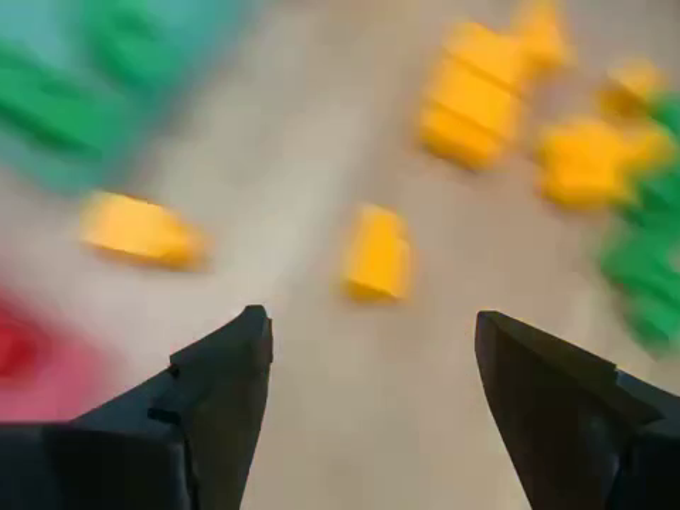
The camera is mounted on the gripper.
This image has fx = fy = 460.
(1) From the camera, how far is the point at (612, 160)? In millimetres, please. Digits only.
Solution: 366
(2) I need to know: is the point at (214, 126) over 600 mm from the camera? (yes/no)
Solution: no
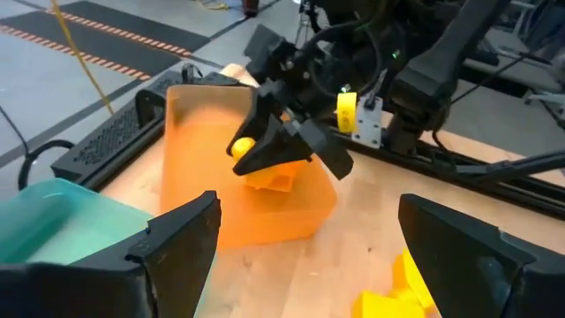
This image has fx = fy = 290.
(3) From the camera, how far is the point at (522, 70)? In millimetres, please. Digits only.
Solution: 827
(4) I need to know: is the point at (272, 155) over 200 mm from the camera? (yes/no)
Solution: yes
